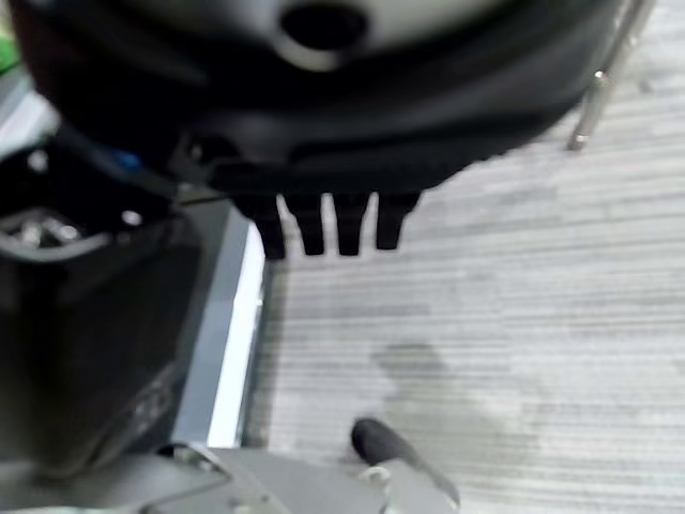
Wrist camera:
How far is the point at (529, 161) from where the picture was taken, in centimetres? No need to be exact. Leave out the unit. 71
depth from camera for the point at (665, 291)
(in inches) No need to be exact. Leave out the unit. 22
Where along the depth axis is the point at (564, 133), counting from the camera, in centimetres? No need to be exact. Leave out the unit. 72
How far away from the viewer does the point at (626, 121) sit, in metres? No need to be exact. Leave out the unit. 0.70
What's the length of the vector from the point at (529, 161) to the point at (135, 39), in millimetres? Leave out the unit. 821
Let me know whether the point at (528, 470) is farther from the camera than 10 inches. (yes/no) yes
